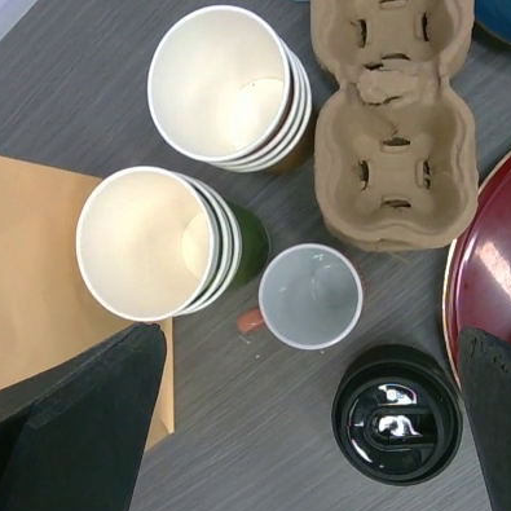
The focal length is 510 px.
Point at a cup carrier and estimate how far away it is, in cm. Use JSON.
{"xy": [393, 127], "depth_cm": 34.8}
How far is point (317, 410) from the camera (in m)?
0.419
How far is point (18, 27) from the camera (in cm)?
47.1
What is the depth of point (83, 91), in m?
0.457
